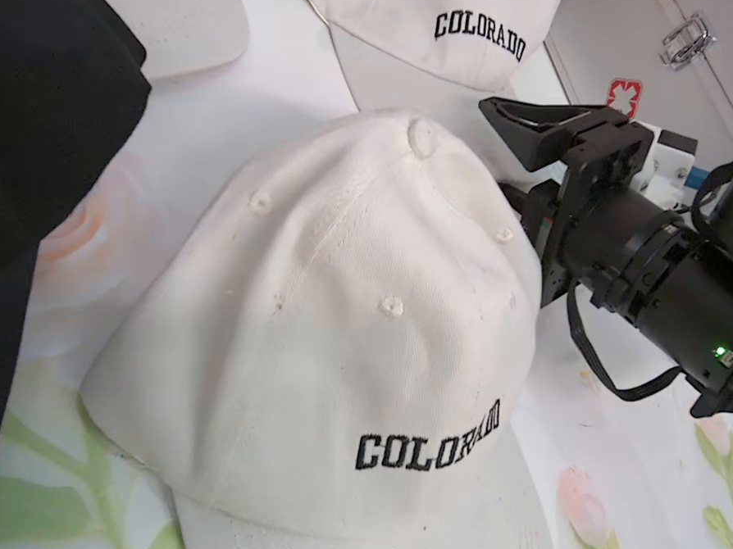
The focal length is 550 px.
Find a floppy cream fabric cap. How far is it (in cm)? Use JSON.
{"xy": [310, 372], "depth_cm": 19.7}
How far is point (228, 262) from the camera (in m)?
0.195
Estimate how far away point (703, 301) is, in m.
0.263
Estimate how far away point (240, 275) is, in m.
0.194
